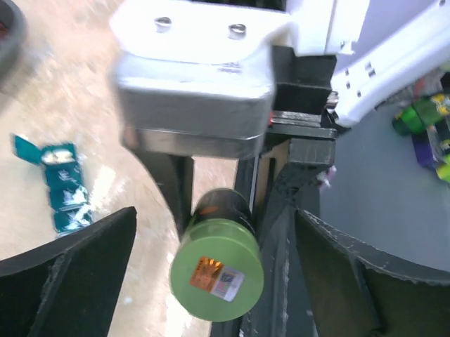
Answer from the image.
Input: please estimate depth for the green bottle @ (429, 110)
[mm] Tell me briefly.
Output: Measured from the camera, the green bottle @ (429, 110) is 635 mm away.
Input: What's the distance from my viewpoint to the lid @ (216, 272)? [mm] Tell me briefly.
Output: The lid @ (216, 272) lies at roughly 152 mm from the camera.
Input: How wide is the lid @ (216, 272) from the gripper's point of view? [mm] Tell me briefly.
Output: Measured across, the lid @ (216, 272) comes to 51 mm.
